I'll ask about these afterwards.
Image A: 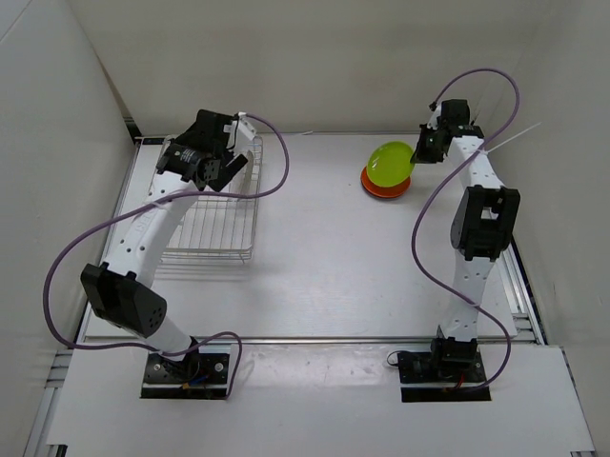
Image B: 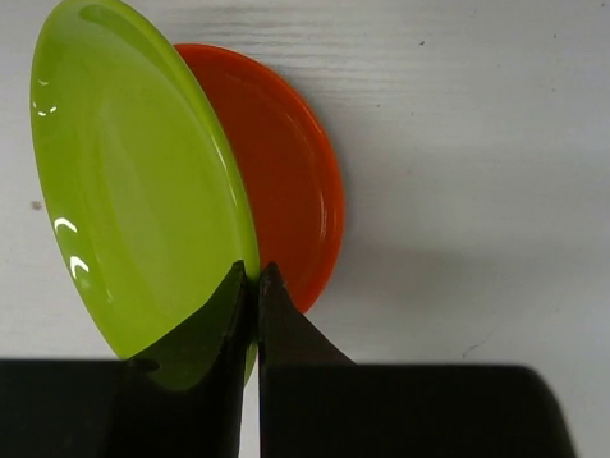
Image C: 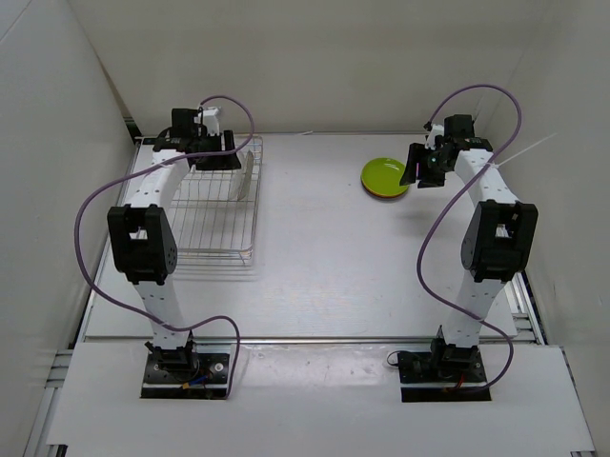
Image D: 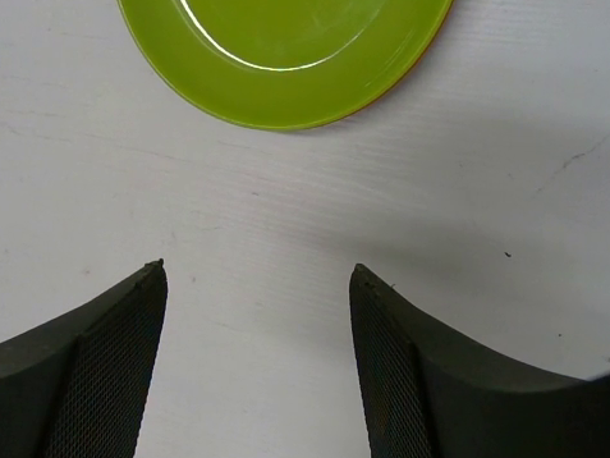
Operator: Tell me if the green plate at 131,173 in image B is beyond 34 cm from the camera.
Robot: Nope.
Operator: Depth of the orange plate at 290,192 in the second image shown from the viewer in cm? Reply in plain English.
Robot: About 23.7 cm from the camera.
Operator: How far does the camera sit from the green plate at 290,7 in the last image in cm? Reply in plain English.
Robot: Roughly 21.9 cm.
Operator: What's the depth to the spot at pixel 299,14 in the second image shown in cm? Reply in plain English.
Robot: Somewhere near 23.2 cm.
